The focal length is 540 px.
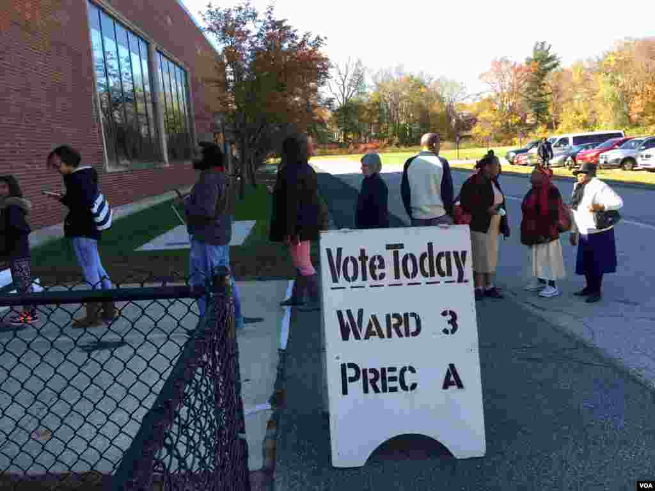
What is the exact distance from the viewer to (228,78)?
2119 cm

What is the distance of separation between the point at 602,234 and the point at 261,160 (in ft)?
86.4

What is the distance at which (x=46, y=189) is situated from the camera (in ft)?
36.7

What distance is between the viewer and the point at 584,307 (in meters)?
5.96

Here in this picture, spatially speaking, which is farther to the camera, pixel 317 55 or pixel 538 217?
pixel 317 55

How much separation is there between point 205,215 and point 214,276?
2894 mm

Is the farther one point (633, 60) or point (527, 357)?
point (633, 60)

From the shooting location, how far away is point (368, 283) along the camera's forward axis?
308 centimetres

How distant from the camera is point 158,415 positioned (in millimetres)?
1275

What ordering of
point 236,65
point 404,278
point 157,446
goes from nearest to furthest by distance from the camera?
point 157,446, point 404,278, point 236,65

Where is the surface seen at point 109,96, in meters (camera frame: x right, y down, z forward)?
(-6.34, -4.33, 15.73)

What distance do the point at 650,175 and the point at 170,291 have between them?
23.3m

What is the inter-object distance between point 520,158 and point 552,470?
117 feet

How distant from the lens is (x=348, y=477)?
3031mm

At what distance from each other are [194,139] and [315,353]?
2454cm

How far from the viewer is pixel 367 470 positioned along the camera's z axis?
10.1 feet

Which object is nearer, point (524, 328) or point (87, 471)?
point (87, 471)

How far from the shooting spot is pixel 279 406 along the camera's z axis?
12.6ft

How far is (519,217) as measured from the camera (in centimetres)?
1290

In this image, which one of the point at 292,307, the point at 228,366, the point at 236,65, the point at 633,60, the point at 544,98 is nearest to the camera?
the point at 228,366

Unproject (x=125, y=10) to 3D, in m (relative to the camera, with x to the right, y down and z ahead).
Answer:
(-6.51, -7.55, 17.38)

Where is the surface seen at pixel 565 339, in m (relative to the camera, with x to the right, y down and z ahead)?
(2.19, 0.87, 4.97)

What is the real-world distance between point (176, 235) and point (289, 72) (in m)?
11.0
